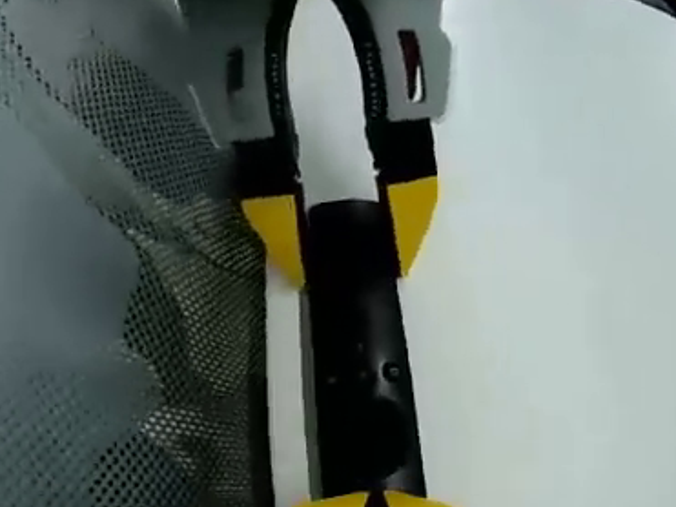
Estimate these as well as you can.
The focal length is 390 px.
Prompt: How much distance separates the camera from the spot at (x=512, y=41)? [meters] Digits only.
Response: 0.314

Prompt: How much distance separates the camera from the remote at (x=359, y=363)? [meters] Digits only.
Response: 0.141

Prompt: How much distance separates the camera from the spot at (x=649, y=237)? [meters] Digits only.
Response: 0.178

